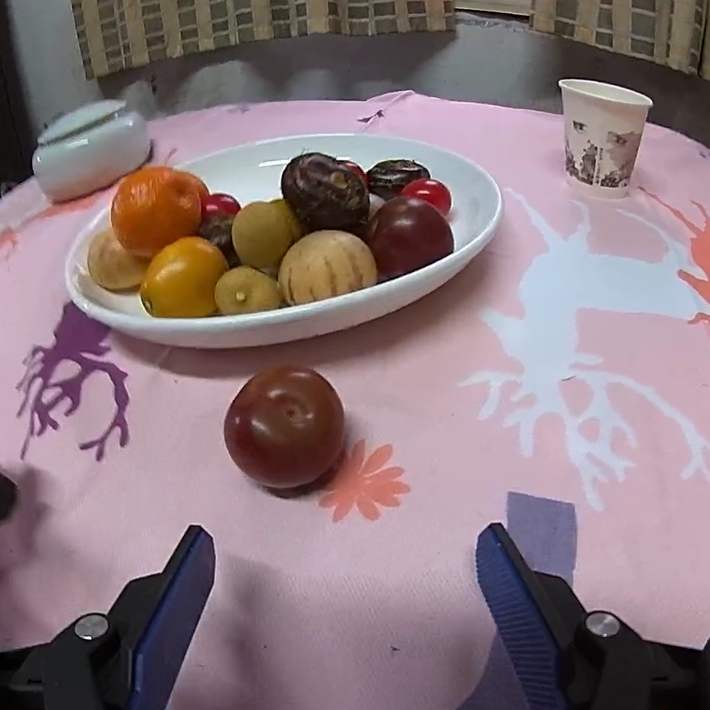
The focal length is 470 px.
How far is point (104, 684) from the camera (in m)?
0.062
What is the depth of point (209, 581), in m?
0.113
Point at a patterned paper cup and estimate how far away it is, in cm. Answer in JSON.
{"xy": [605, 117], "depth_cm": 23.8}
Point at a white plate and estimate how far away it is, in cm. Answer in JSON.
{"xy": [246, 172], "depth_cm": 32.3}
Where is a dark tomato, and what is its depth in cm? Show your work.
Location: (284, 426)
Edge pixels: (284, 366), (284, 489)
Size in the image = 489 - 366 = 123 px
Real size ~ 3.9 cm
Depth = focal length * real size / size in the image = 470 * 3.9 / 123 = 14.9 cm
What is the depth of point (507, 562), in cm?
9.9
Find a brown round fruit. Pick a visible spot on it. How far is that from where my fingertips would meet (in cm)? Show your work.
Where the fingertips would meet: at (352, 541), depth ~ 12.9 cm
Brown round fruit: at (326, 264), depth ~ 18.0 cm
Forward = object depth - fingertip depth = 18.0 - 12.9 = 5.1 cm
Right of the fingertips ~ -1.0 cm
Down from the fingertips ~ -9.5 cm
Distance = sqrt(forward**2 + right**2 + down**2) = sqrt(5.1**2 + (-1.0)**2 + (-9.5)**2) = 10.8 cm
